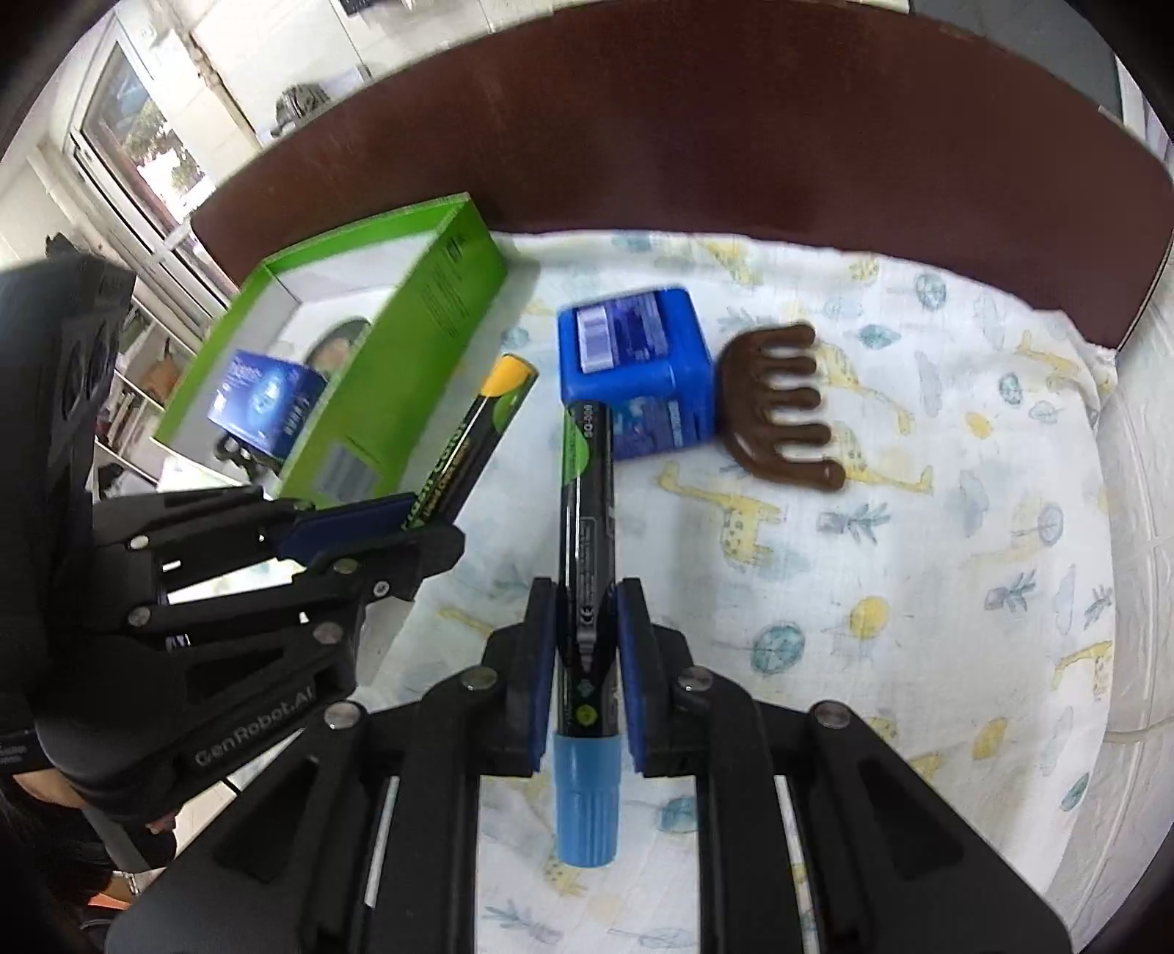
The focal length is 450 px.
more remote of the brown comb @ [742, 410] and the black marker @ [585, 528]	The brown comb
the blue cube box @ [635, 381]–the giraffe-print cloth @ [918, 587] distance	5.6 inches
the blue cube box @ [635, 381] width estimate	2.2 inches
